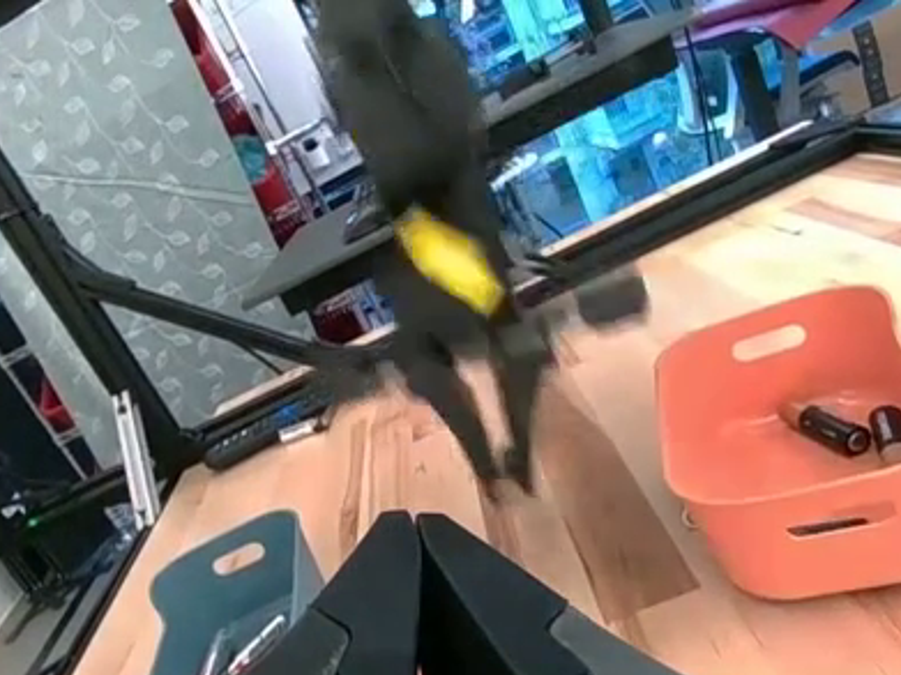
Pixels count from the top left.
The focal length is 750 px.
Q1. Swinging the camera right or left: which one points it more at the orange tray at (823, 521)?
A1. Right.

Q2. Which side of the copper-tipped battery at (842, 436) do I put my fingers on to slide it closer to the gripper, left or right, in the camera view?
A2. Right.

